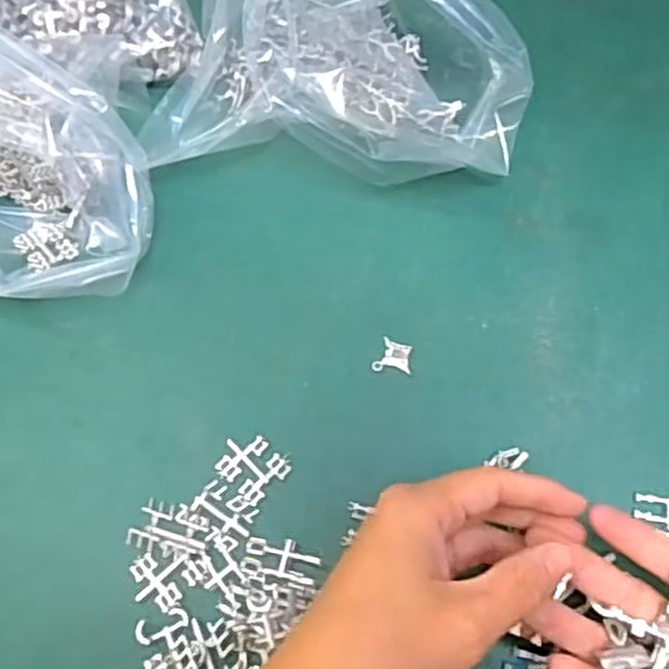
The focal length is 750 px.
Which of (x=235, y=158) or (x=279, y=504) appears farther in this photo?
(x=235, y=158)

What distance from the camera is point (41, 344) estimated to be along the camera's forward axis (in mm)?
371

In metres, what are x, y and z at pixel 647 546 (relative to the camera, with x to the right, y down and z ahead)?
(0.115, 0.078, 0.286)

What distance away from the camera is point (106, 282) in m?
0.361

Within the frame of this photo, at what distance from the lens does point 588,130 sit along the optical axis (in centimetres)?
43.0

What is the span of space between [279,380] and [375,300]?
0.064 metres

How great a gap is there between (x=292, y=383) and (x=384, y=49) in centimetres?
20.0

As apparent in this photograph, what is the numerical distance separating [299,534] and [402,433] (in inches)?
2.62

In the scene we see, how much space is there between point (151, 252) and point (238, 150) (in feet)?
0.257

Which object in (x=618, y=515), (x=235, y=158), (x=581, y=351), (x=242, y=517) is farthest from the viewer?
(x=235, y=158)

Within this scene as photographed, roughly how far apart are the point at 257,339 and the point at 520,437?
0.134m

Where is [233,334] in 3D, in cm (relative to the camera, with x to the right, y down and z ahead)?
(-5.1, 0.0, 37.6)

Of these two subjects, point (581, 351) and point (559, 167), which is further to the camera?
point (559, 167)

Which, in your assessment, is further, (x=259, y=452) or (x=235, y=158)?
(x=235, y=158)

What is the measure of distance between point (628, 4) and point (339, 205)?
0.235 m

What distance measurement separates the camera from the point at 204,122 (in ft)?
1.332

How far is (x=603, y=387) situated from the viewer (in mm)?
365

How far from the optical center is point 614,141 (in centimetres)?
42.7

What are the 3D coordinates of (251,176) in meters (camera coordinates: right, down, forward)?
(-0.047, -0.089, 0.414)

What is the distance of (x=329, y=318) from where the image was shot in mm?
378

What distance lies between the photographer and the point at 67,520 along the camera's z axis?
337 mm

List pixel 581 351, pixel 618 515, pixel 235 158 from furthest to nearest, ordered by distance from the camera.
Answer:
pixel 235 158 → pixel 581 351 → pixel 618 515

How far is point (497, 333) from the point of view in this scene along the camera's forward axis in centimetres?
37.6
